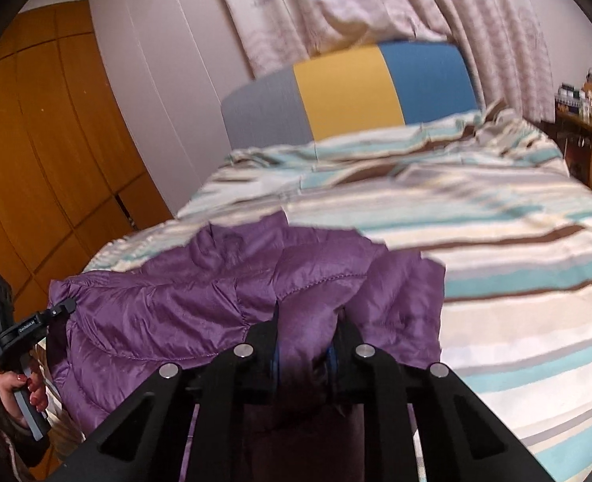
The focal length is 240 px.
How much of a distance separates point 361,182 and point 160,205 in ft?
5.634

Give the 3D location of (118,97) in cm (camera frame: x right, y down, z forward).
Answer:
(-132.4, -106.6, 121.7)

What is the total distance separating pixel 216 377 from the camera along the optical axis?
6.3 centimetres

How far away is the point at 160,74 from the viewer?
3.643ft

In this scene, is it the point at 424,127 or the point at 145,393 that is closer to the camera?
the point at 145,393

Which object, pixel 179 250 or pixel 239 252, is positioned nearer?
pixel 239 252

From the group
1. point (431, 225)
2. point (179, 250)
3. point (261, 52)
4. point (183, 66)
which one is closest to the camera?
point (431, 225)

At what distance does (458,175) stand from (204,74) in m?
1.402

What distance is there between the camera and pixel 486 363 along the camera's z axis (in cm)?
13.6

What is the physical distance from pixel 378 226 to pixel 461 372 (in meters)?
0.231

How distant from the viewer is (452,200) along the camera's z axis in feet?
1.022

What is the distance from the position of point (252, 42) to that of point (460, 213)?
47.13 inches

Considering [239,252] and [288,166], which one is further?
[288,166]

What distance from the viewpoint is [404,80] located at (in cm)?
74.8

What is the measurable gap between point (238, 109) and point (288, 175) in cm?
56.4

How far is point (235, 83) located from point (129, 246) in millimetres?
1025

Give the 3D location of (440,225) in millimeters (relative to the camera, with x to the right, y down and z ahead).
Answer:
(193, -21, 287)

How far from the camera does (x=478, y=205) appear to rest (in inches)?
11.02

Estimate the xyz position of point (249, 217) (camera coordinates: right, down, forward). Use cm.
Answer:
(-9.2, -4.8, 48.3)

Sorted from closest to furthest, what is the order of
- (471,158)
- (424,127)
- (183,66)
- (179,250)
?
(179,250) < (471,158) < (424,127) < (183,66)

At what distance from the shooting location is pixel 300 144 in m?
0.951

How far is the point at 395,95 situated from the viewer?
78.3cm

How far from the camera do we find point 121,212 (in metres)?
1.330
